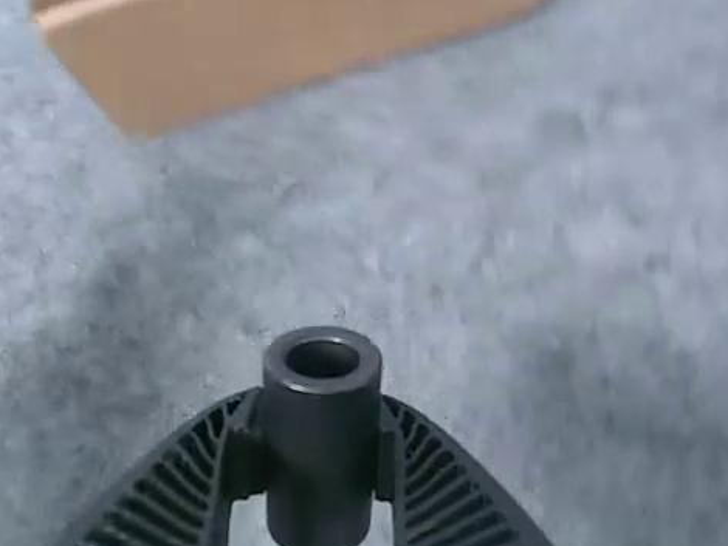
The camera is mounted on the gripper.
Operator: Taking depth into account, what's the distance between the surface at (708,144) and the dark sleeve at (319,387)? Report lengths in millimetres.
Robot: 197 mm.
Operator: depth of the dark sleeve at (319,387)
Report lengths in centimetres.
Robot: 10.7 cm.
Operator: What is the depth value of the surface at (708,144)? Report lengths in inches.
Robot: 9.6 in.
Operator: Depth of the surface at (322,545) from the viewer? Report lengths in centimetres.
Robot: 12.3 cm.
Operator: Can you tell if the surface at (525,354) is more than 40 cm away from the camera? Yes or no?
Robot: No.
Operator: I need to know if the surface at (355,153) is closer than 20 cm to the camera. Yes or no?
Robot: No.
